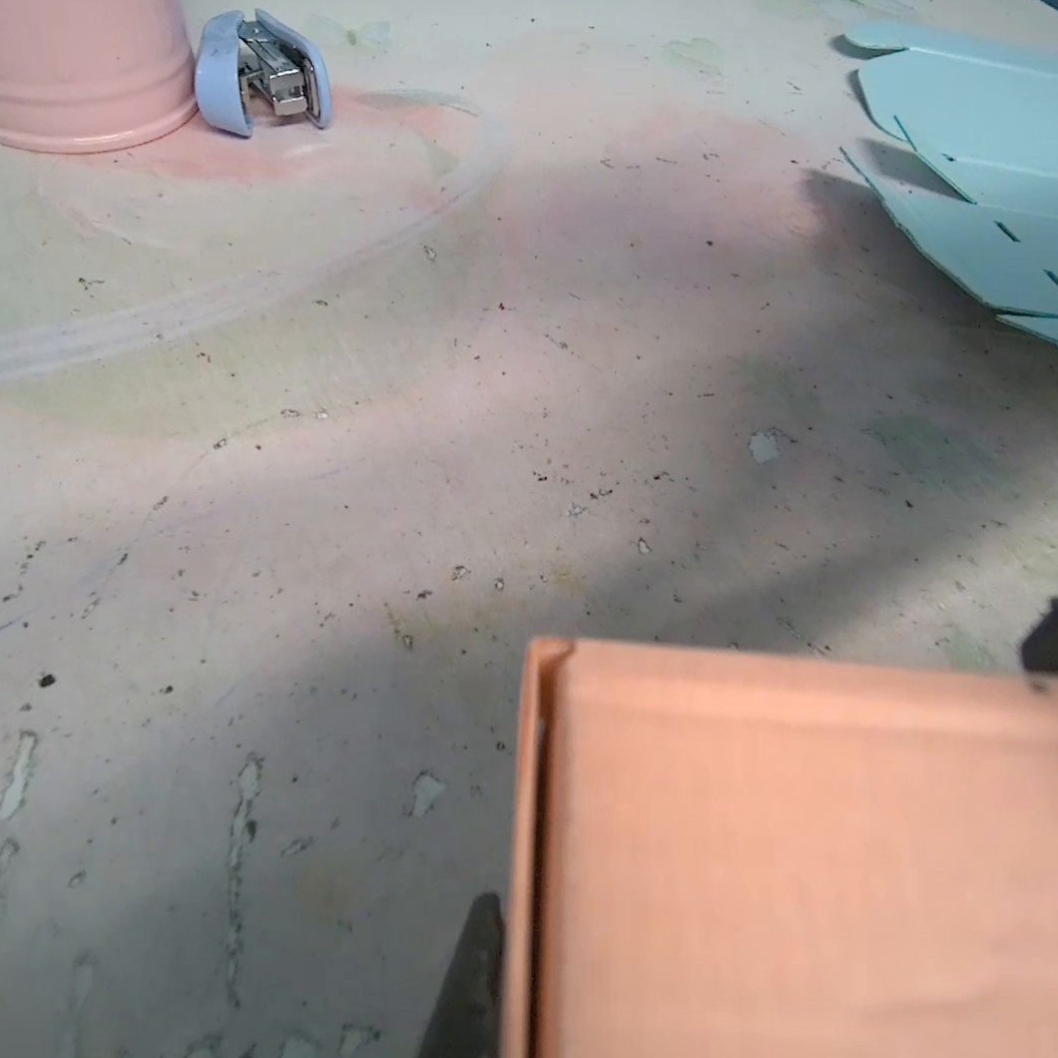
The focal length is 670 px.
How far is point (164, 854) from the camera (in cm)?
13.6
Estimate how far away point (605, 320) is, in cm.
24.6
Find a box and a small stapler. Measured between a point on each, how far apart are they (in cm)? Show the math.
Box: at (1034, 928), depth ≈ 5.1 cm
Small stapler: at (259, 55), depth ≈ 27.2 cm
Gap across the image ≈ 25.3 cm
Depth gap = 27.2 - 5.1 = 22.1 cm
Straight-line distance = √(gap across the image² + depth gap²) = √(25.3² + 22.1²) = 33.6 cm
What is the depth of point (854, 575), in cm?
19.9
